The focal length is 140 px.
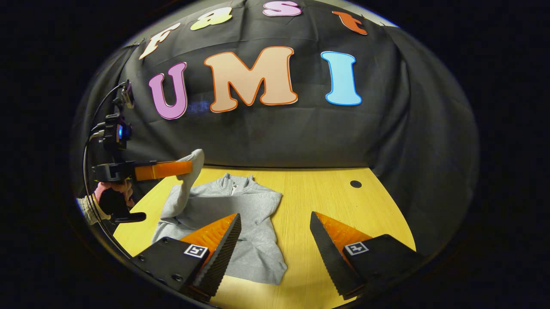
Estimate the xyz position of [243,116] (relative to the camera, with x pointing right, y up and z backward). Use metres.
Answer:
(-0.141, 0.210, -0.572)

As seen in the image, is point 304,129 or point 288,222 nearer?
point 288,222

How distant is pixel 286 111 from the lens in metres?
0.55

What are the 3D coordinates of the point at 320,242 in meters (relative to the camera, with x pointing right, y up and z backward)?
(0.044, -0.094, -0.106)

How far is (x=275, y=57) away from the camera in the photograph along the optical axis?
434 millimetres

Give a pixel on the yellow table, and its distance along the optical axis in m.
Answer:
(343,201), 0.481 m

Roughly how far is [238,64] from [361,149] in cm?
74.0

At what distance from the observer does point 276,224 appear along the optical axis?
1.279 ft

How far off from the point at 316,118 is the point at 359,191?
0.42 metres

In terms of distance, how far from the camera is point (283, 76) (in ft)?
1.57

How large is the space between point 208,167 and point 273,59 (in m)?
0.73

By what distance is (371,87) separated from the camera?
467 mm

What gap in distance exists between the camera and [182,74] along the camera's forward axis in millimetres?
437

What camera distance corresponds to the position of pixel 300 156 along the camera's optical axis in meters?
0.65

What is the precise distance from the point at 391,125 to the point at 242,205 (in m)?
0.85

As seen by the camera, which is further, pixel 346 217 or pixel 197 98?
pixel 197 98

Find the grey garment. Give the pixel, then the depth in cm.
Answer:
(255, 219), 38.0 cm

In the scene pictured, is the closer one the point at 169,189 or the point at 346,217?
the point at 346,217

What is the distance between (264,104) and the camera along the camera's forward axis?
0.54 meters
